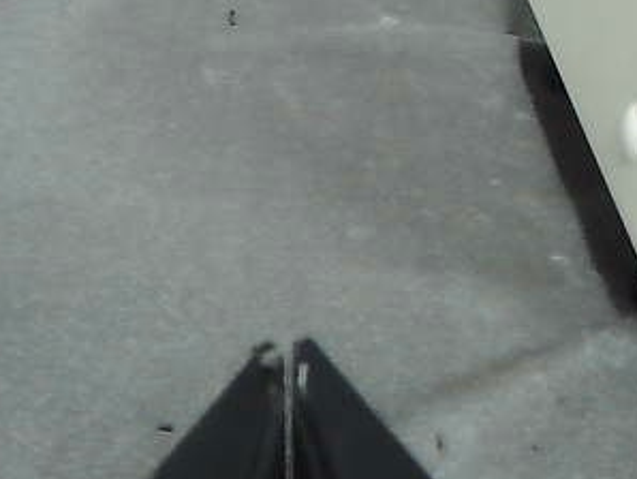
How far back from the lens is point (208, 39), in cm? 43.3 cm
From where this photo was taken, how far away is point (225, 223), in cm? 33.2 cm
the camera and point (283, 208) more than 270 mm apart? yes
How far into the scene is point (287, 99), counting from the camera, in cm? 40.1 cm
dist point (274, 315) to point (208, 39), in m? 0.178 m
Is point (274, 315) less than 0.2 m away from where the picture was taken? no
